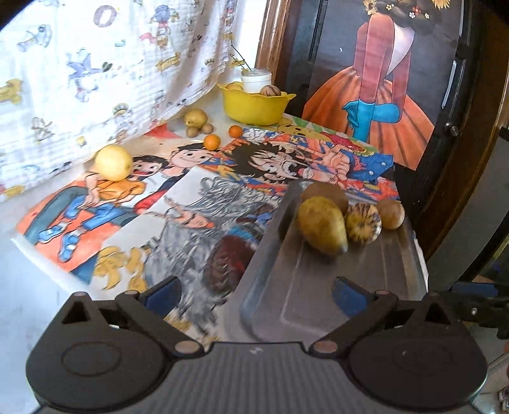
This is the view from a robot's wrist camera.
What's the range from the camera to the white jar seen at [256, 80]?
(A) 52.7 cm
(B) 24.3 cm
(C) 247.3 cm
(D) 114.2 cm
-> (A)
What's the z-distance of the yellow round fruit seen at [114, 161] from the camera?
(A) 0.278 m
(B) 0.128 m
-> (A)
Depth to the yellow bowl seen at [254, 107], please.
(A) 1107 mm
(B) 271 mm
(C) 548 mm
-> (C)
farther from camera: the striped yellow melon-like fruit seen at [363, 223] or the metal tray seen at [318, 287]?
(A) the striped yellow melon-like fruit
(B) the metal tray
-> (A)
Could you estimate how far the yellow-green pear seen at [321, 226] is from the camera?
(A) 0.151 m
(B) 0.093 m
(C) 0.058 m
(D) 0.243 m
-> (D)
